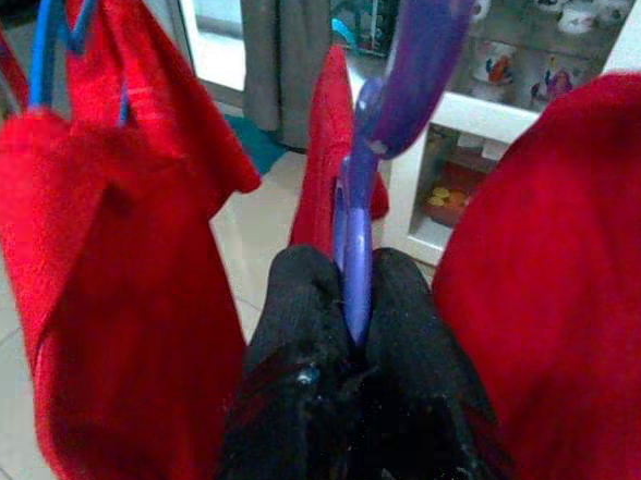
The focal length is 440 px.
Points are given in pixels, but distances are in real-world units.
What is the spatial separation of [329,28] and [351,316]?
118.2 centimetres

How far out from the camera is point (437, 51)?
52mm

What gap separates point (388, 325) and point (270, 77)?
4.099 feet

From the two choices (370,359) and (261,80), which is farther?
(261,80)

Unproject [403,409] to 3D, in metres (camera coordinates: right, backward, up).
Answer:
(0.011, -0.061, -0.023)

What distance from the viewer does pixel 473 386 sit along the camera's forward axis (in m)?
0.062

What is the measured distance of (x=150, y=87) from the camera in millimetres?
247

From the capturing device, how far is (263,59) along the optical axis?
1.181 metres

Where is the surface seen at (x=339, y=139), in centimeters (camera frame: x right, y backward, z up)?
(0.5, -12.1, 2.8)

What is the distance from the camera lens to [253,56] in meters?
1.186

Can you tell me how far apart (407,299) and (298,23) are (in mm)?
1169

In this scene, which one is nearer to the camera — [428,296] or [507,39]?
[428,296]

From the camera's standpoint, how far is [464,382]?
61mm

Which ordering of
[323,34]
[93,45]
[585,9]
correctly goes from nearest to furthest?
[93,45] → [585,9] → [323,34]

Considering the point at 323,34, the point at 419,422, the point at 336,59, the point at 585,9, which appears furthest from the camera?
the point at 323,34

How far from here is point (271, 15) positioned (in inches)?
43.87

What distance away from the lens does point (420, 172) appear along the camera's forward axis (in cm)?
89.8

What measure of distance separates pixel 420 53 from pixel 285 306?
4.0 centimetres

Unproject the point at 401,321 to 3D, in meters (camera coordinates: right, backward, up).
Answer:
(0.013, -0.069, -0.013)

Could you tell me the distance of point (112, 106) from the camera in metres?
0.255

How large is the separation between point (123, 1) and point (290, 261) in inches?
9.10

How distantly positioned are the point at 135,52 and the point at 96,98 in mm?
39

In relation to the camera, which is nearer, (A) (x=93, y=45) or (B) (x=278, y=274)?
(B) (x=278, y=274)
